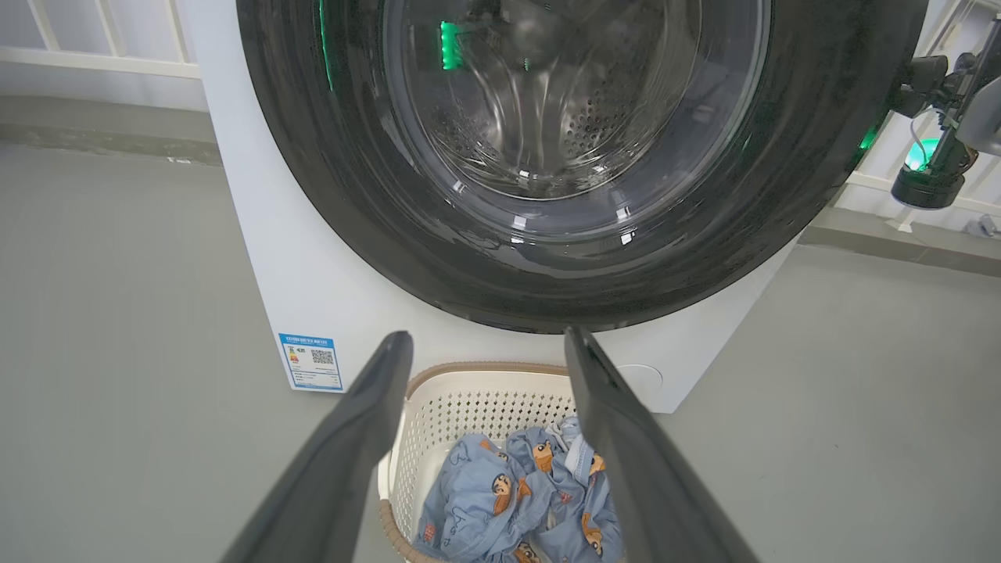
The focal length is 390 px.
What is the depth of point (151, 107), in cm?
111.9
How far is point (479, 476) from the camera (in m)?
0.419
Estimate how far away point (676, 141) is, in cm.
36.1
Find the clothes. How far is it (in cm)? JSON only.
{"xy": [516, 500], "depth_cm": 41.4}
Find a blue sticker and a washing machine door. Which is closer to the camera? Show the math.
Blue sticker: pixel (311, 361), depth ≈ 48.1 cm
Washing machine door: pixel (391, 195), depth ≈ 33.4 cm
Depths: 33.4 < 48.1
Answer: washing machine door
